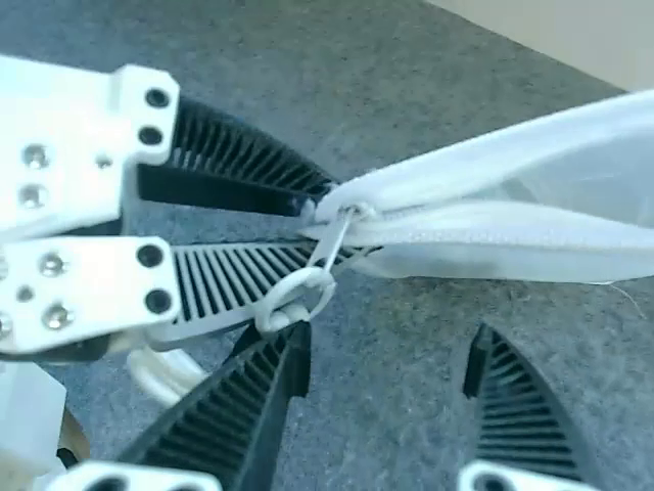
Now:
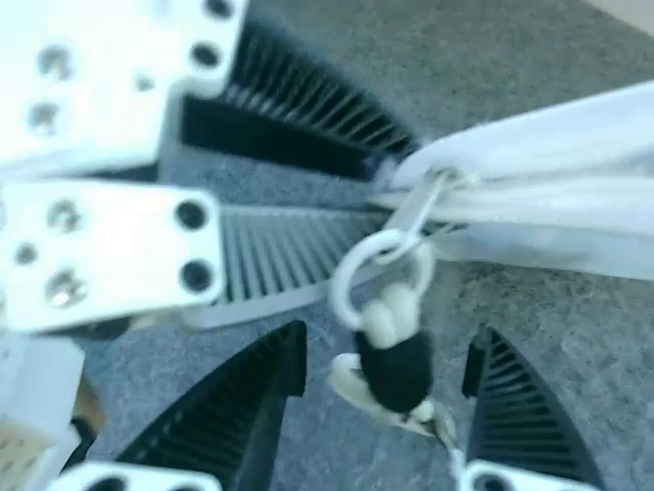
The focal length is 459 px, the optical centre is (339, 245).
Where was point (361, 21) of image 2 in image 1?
[307, 67]
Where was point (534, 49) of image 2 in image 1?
[464, 83]
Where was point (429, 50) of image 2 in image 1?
[371, 90]
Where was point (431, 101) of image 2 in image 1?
[376, 135]
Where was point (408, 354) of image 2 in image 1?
moved
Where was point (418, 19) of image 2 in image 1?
[359, 63]
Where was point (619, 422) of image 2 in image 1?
hidden
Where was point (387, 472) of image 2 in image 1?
[358, 474]
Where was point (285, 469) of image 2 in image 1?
hidden
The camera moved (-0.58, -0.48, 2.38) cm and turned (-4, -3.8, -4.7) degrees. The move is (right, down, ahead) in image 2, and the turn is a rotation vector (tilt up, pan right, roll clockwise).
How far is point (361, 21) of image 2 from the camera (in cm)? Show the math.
Match in image 1: (307, 67)
Lens distortion: small
With the camera's turn undone = (307, 67) rotated by (4, 3.8, 4.7) degrees = (353, 29)
Shift in x = 353 - 361 = -8 px, too small to triangulate
Depth by eye ≈ 40.7 cm
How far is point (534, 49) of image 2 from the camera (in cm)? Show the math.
Match in image 1: (464, 83)
Lens distortion: small
With the camera's turn undone = (464, 83) rotated by (4, 3.8, 4.7) degrees = (516, 55)
Shift in x = 516 - 534 = -18 px
Pixels from centre = 516 - 339 = 177 px
Depth = (focal length · move right - pixels from centre · move ahead) / shift = (459 · (-0.58) - 177 · 2.38) / (-18) = (-266.22 - 421.26) / (-18) = -687.48 / (-18) = 38.2 cm
